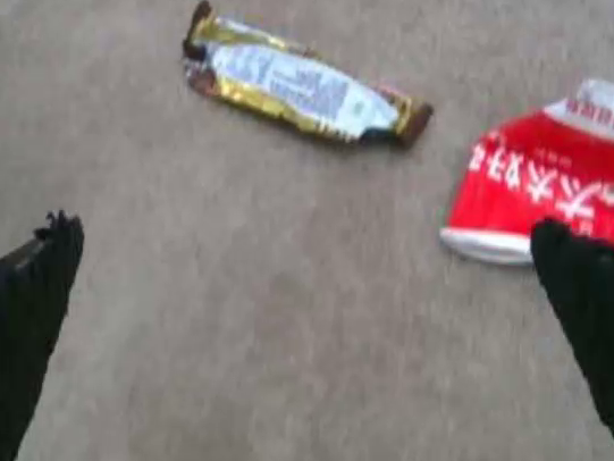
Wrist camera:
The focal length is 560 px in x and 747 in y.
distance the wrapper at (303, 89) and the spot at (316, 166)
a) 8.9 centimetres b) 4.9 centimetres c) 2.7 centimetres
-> b)
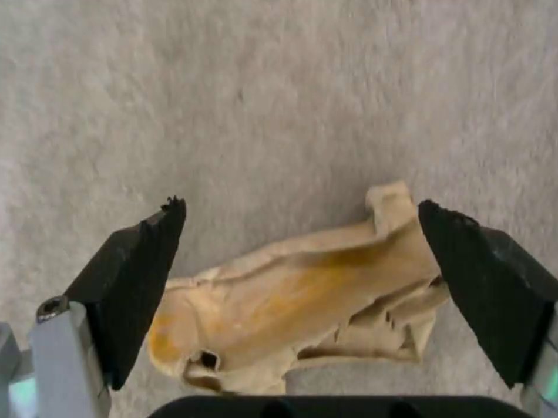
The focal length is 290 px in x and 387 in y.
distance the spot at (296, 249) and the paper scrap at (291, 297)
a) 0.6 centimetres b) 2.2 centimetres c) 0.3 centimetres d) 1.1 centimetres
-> b)
